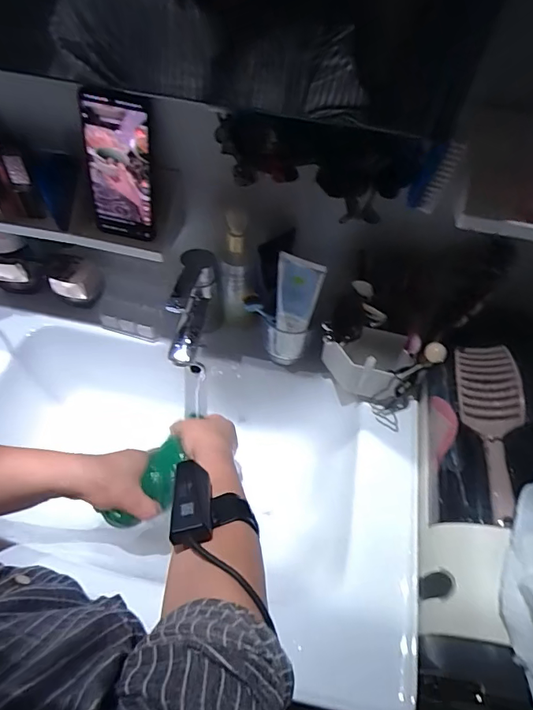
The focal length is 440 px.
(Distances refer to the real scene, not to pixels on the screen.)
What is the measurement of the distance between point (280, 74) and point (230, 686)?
0.70 meters

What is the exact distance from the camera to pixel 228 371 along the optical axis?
2.196 feet

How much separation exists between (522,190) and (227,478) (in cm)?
42.2

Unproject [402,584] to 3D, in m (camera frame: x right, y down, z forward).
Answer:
(0.148, 0.249, 0.480)

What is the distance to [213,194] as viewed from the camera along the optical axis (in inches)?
20.41

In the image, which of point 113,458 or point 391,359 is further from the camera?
point 391,359

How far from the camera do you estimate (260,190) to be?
1.523ft

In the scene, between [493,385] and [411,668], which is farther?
[493,385]

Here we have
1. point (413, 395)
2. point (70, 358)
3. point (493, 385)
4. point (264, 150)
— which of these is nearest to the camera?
point (264, 150)

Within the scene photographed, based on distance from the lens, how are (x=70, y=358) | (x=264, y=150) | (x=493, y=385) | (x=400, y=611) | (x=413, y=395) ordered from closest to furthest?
(x=264, y=150) → (x=400, y=611) → (x=493, y=385) → (x=413, y=395) → (x=70, y=358)

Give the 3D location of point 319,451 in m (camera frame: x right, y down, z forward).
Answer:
(0.083, 0.151, 0.690)

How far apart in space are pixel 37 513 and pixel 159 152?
49.5 cm

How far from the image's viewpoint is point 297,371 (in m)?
0.64

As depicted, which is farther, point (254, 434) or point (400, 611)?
point (254, 434)

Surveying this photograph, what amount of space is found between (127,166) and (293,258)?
0.22 metres

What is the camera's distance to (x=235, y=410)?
0.72m

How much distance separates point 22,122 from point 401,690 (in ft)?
2.38

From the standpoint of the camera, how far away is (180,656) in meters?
0.25

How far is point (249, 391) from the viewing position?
0.69 metres

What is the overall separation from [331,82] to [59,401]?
24.66 inches

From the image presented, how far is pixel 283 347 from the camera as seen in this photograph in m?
0.61

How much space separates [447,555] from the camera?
0.45m

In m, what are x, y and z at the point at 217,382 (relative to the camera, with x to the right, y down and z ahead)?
(-0.076, 0.043, 0.690)
